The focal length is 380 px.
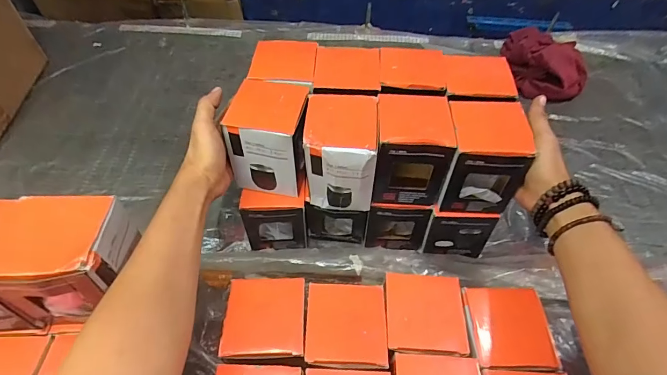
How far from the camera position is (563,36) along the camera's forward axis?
1.074 m

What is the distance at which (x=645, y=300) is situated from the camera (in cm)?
31.7

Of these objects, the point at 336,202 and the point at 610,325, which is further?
the point at 336,202

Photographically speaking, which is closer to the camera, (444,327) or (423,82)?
(444,327)

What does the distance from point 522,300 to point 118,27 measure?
113.5 cm

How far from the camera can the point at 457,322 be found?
43.3 centimetres

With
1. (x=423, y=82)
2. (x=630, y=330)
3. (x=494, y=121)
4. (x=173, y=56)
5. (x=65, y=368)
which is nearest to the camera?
(x=65, y=368)

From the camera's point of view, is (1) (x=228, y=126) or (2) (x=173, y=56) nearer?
(1) (x=228, y=126)

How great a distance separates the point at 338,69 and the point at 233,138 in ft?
0.565

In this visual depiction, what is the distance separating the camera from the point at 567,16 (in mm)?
1785

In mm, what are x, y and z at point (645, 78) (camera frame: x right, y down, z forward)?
(819, -287, 1004)

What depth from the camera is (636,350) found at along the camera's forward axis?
293 millimetres

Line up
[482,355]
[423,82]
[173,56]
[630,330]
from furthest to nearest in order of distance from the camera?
[173,56]
[423,82]
[482,355]
[630,330]

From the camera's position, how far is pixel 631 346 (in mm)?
296

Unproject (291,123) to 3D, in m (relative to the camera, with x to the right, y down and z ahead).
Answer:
(-0.050, -0.076, 0.455)

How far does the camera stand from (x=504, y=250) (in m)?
0.620

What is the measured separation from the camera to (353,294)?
452mm

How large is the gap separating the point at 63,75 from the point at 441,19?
1.443 metres

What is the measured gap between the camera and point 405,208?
1.772 feet

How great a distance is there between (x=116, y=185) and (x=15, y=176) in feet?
0.607

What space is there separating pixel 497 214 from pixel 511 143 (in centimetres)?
12.4

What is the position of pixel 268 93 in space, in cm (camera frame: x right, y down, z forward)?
(-8.3, -12.0, 48.8)

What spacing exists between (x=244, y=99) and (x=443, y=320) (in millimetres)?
355
